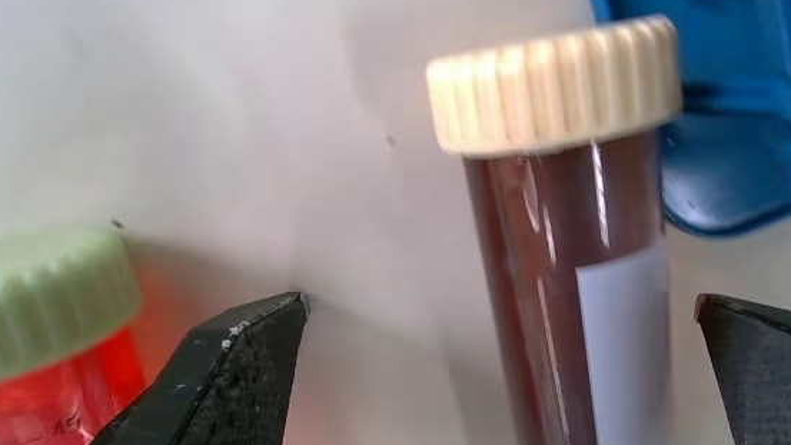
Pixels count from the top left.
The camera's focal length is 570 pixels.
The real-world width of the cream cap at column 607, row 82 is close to 13mm.
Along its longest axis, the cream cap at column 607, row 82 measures 33mm.
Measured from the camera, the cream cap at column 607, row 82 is 70mm away.
